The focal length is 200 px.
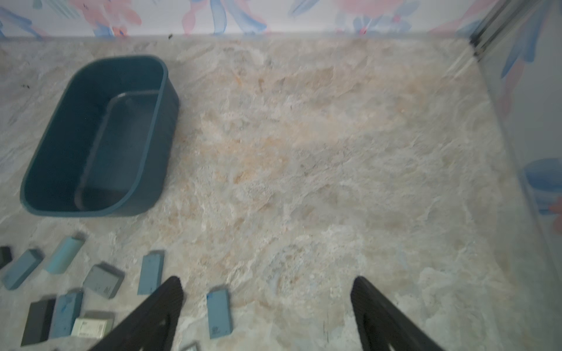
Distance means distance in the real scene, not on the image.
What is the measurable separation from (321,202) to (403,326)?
0.22m

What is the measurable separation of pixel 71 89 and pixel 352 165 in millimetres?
455

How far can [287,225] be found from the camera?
27.4 cm

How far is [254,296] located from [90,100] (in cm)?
40.0

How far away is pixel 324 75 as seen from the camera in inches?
14.53

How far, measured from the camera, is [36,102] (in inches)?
15.77

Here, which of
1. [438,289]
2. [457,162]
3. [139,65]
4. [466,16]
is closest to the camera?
[438,289]

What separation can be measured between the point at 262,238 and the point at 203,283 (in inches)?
3.61

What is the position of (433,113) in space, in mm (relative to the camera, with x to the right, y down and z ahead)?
(269, -94, 321)

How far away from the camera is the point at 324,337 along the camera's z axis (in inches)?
8.85

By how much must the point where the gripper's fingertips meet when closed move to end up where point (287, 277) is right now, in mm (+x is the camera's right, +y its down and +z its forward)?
(24, 71, 155)

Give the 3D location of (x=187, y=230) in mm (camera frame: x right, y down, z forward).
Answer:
(-115, 73, 281)

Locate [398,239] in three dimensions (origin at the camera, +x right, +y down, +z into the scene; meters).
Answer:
(0.170, 0.078, 0.256)

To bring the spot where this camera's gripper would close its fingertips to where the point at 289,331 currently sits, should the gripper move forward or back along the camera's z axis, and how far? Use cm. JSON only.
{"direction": "forward", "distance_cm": 13.4}

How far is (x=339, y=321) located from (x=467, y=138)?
1.028 feet

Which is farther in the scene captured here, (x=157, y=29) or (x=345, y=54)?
(x=157, y=29)

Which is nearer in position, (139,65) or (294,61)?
(139,65)

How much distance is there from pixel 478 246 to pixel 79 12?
0.82 m

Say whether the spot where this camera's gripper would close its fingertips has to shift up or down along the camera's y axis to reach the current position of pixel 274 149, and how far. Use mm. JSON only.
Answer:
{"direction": "up", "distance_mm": 90}

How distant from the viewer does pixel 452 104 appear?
32.4 centimetres

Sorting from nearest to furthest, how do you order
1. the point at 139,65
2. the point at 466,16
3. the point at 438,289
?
the point at 438,289, the point at 139,65, the point at 466,16

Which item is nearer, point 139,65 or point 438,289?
point 438,289

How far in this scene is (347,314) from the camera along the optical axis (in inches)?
9.09

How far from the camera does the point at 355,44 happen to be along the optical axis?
1.296 ft

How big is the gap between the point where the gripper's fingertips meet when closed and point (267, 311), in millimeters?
177

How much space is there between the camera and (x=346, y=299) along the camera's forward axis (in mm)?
237

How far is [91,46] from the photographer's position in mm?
457
